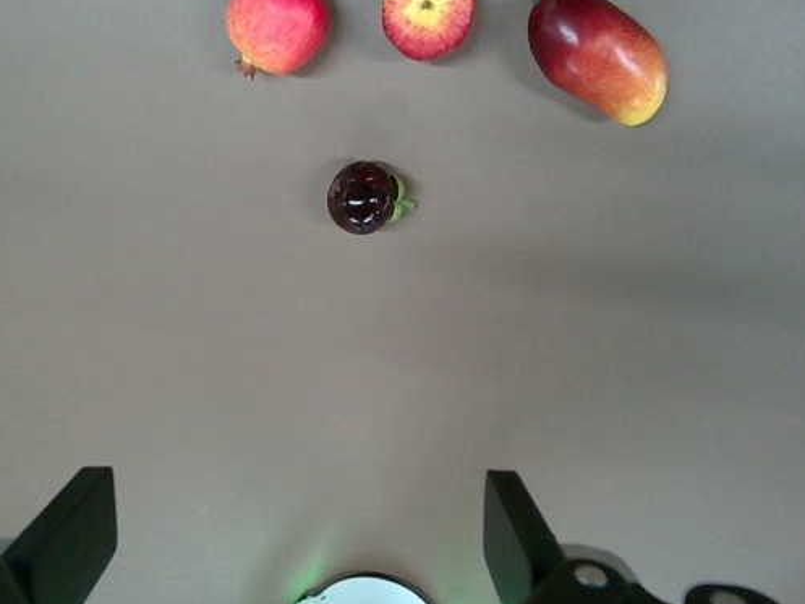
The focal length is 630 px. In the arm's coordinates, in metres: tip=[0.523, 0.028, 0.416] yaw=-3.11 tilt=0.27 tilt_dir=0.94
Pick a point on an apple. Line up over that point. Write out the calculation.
Apple: at (426, 10)
Spot straight below the gripper: (404, 199)
Gap right in the image ~ 0.018 m
Gap up in the image ~ 0.149 m
Image right, in the arm's axes = (cos(yaw), sin(yaw)) = (cos(-3.11), sin(-3.11)) = (-1.000, -0.032)
Image up, in the arm's axes = (-sin(yaw), cos(yaw)) = (0.032, -1.000)
Move = gap right * image right + gap up * image up = 0.018 * (-1.000, -0.032) + 0.149 * (0.032, -1.000) = (-0.013, -0.150) m
Goal = tip + move = (0.523, 0.028) + (-0.013, -0.150) = (0.510, -0.122) m
Distance to move = sqrt((-0.013)**2 + (-0.150)**2) = 0.151 m
Lined up to begin with (within 0.02 m)? 0.151 >= 0.02, so no
